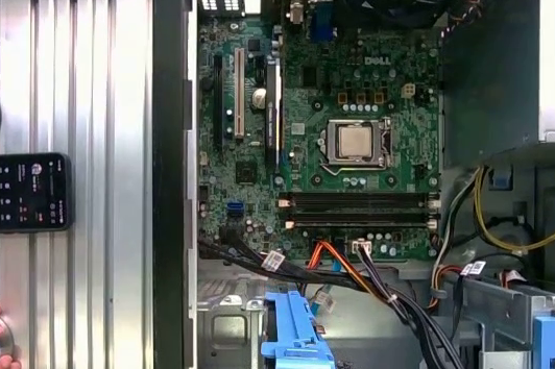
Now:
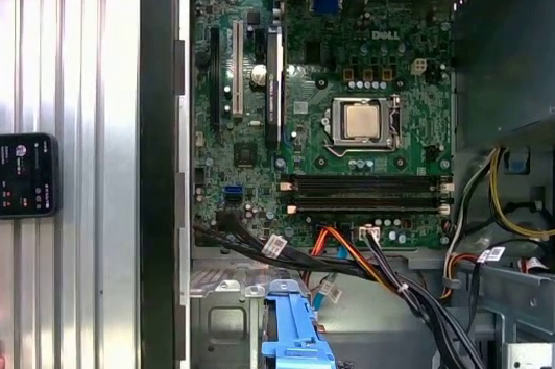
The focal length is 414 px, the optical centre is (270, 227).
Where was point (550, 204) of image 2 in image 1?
[532, 219]
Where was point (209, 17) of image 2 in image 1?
[212, 44]
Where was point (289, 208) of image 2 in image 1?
[287, 224]
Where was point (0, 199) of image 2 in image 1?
[17, 214]
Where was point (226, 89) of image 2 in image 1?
[229, 112]
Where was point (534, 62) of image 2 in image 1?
[510, 94]
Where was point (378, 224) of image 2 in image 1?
[370, 238]
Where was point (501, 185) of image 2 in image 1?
[485, 201]
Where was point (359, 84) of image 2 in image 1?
[352, 107]
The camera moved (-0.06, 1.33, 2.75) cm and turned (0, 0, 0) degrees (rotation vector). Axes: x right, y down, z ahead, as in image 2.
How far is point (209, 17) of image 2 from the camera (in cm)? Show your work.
In image 1: (212, 44)
Lens distortion: small
Without the rotation = (212, 44) rotated by (0, 0, 0) degrees = (212, 44)
Disparity in y = 44 - 17 = 27 px
Pixels from centre = 44 - 227 = -183 px
Depth = (focal length × move down - pixels from centre × move ahead) / disparity = (414 × 1.33 - (-183) × 2.75) / 27 = (550.62 - (-503.25)) / 27 = 1053.87 / 27 = 39.0 cm
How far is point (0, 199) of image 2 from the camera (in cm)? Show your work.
In image 1: (17, 214)
Lens distortion: small
Without the rotation = (17, 214) rotated by (0, 0, 0) degrees = (17, 214)
Disparity in x = 17 - 0 = 17 px
Pixels from centre = 17 - 270 = -253 px
Depth = (focal length × move right - pixels from centre × move ahead) / disparity = (414 × (-0.06) - (-253) × 2.75) / 17 = (-24.84 - (-695.75)) / 17 = 670.91 / 17 = 39.5 cm
